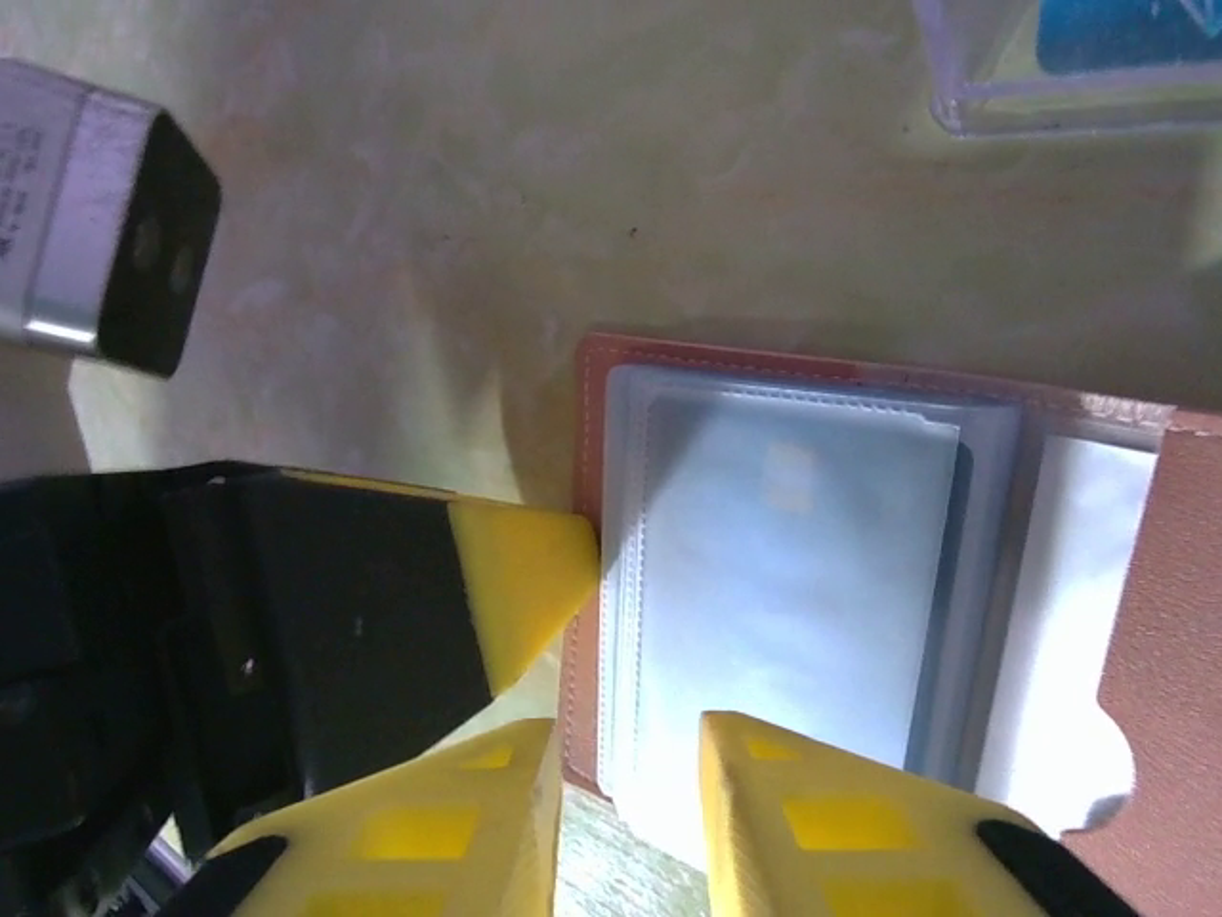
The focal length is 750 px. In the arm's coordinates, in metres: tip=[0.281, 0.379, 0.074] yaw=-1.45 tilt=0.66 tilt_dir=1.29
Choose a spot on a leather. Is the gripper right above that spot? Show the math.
Leather: at (1156, 851)
Spot straight below the gripper: (778, 628)
Gap right in the image ≈ 0.056 m
Gap up in the image ≈ -0.028 m
Image right, in the arm's axes = (cos(yaw), sin(yaw)) = (cos(-1.45), sin(-1.45)) = (0.121, -0.993)
Image up, in the arm's axes = (-sin(yaw), cos(yaw)) = (0.993, 0.121)
Move = gap right · image right + gap up · image up = 0.056 · (0.121, -0.993) + (-0.028) · (0.993, 0.121) = (-0.021, -0.059) m
Goal = tip + move = (0.281, 0.379) + (-0.021, -0.059) = (0.260, 0.320) m
Distance to move = √((-0.021)² + (-0.059)²) = 0.063 m
Lined up (within 0.02 m)? 0.063 ≥ 0.02, so no
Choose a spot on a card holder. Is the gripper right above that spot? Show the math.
Card holder: at (1127, 428)
Spot straight below the gripper: (778, 628)
Gap right in the image ≈ 0.047 m
Gap up in the image ≈ 0.036 m
Image right, in the arm's axes = (cos(yaw), sin(yaw)) = (cos(-1.45), sin(-1.45)) = (0.121, -0.993)
Image up, in the arm's axes = (-sin(yaw), cos(yaw)) = (0.993, 0.121)
Move = gap right · image right + gap up · image up = 0.047 · (0.121, -0.993) + 0.036 · (0.993, 0.121) = (0.041, -0.042) m
Goal = tip + move = (0.281, 0.379) + (0.041, -0.042) = (0.322, 0.337) m
Distance to move = √(0.041² + (-0.042)²) = 0.059 m
Lined up (within 0.02 m)? 0.059 ≥ 0.02, so no
